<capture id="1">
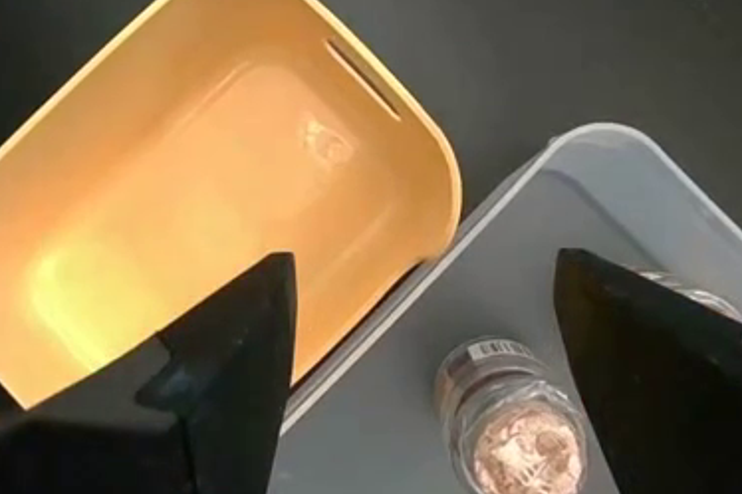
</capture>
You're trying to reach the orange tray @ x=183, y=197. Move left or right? left
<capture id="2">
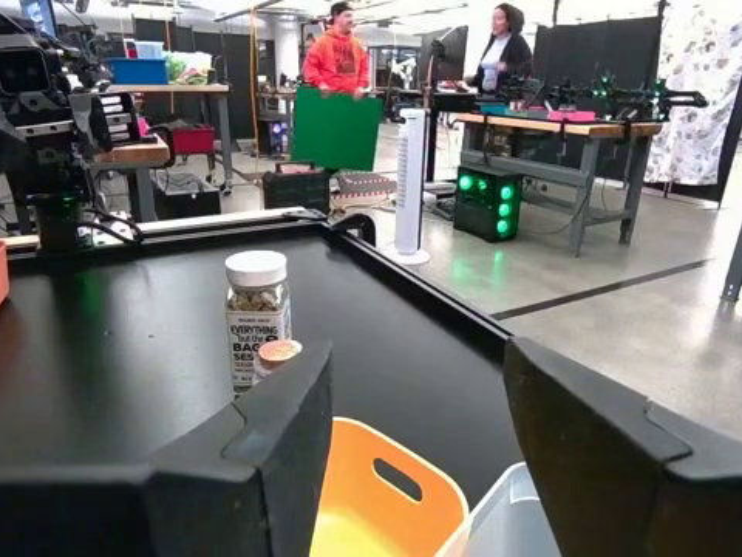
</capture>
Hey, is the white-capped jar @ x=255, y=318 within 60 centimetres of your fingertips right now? Yes.
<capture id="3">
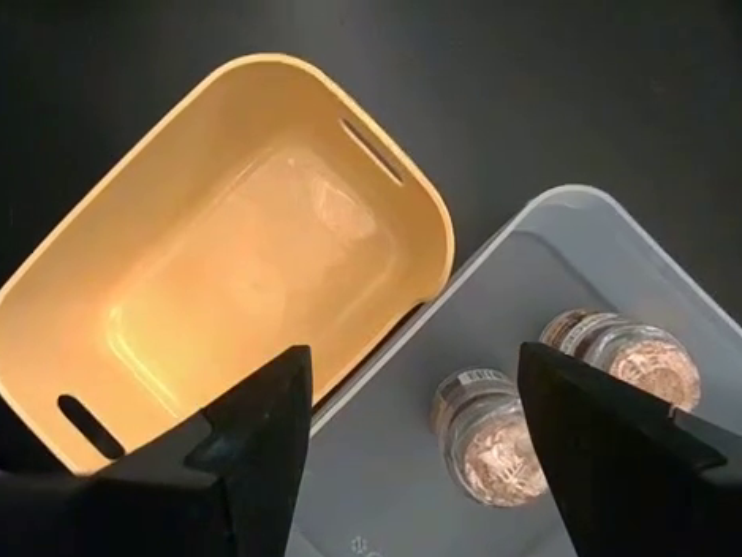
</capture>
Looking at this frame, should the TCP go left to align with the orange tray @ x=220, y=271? Yes.
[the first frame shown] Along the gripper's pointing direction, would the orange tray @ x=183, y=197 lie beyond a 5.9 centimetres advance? Yes.
